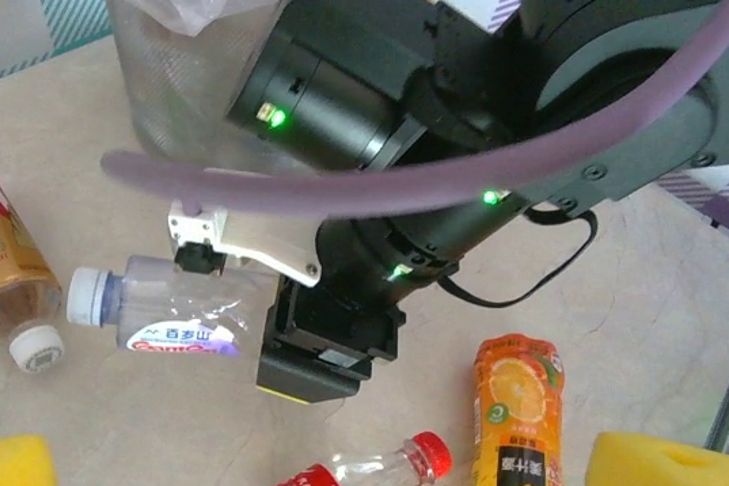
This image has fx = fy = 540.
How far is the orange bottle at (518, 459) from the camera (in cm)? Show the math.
Real span ≈ 5.5 cm
Edges: (474, 461), (561, 458)
Apparent span = √((561 − 474)² + (461 − 458)²) = 87 px
Distance = focal length × real span ÷ apparent span = 540 × 5.5 ÷ 87 = 34.1 cm
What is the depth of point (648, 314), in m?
0.50
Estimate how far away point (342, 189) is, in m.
0.11
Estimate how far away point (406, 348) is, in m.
0.43
